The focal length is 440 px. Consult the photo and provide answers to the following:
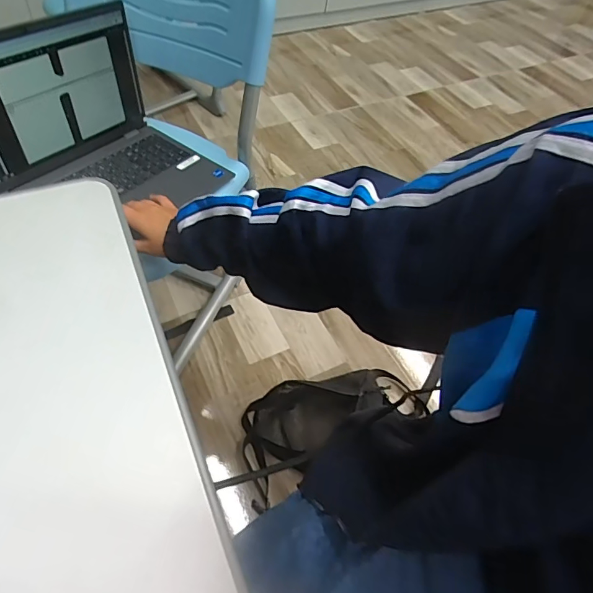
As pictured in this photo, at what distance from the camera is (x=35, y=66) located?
593 millimetres

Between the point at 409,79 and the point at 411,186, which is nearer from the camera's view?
the point at 411,186

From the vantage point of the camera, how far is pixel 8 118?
0.604 metres

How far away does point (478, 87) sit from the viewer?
1707mm

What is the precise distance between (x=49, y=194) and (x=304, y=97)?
54.58 inches

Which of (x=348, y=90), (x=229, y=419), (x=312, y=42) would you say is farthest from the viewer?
(x=312, y=42)

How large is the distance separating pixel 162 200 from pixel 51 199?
28.6cm

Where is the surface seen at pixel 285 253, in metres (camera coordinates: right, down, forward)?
(-0.013, -0.046, 0.450)

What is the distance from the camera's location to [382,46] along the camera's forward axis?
1852 millimetres

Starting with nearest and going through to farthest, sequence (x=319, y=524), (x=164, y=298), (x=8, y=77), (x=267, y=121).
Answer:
(x=319, y=524), (x=8, y=77), (x=164, y=298), (x=267, y=121)

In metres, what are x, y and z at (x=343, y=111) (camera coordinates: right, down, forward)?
(0.166, -0.659, 1.506)

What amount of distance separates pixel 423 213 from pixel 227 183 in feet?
1.692

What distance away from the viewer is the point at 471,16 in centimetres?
222.8

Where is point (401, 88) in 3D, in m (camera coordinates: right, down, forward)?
(0.405, -0.812, 1.660)

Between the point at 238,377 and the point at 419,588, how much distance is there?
61.6 centimetres

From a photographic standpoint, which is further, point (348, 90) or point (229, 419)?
point (348, 90)

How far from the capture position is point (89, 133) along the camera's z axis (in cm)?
71.4

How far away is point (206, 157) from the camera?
2.558 ft

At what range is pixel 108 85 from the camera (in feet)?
2.330

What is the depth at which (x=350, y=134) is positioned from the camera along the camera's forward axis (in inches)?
56.58

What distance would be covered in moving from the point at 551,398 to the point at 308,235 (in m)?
0.262

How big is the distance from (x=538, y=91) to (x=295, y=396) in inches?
66.20
